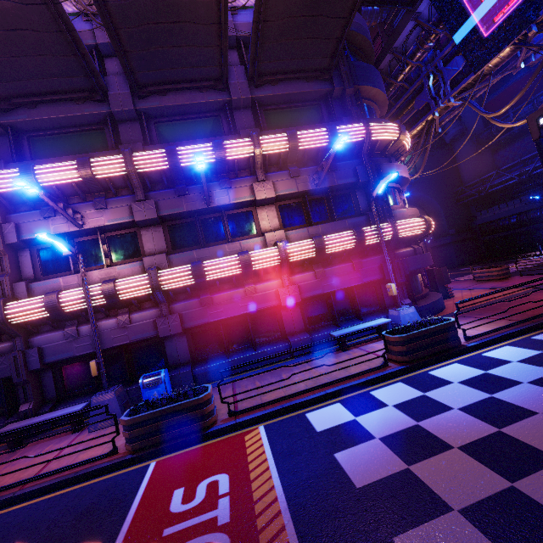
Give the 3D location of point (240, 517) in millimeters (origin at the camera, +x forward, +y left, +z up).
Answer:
(4164, 475, -3767)

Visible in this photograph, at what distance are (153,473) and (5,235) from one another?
33.1ft

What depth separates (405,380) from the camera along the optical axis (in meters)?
7.40

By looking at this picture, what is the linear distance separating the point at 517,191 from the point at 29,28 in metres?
44.4

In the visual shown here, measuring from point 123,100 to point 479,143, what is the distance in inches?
1789

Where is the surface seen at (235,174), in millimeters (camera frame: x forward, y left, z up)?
(11977, 1591, 4285)

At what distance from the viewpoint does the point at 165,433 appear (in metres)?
6.69

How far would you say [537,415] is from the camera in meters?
4.83

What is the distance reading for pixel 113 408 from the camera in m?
8.84

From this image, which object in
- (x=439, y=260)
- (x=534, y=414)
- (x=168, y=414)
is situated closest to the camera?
(x=534, y=414)

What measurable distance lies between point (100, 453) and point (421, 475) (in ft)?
24.4

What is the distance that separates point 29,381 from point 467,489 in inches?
502

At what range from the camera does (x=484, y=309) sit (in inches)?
472

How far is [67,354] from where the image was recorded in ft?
33.0

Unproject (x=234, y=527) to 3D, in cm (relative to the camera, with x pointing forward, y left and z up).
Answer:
(401, 54, -378)

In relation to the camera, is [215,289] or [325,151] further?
[325,151]

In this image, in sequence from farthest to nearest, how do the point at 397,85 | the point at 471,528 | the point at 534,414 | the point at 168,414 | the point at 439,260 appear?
1. the point at 439,260
2. the point at 397,85
3. the point at 168,414
4. the point at 534,414
5. the point at 471,528

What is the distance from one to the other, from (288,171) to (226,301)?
6.38m

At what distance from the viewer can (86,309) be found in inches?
393

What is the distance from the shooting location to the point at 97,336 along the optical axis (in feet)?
30.6

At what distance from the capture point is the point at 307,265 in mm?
11688

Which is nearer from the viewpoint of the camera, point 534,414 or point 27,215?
point 534,414

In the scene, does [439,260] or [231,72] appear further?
[439,260]
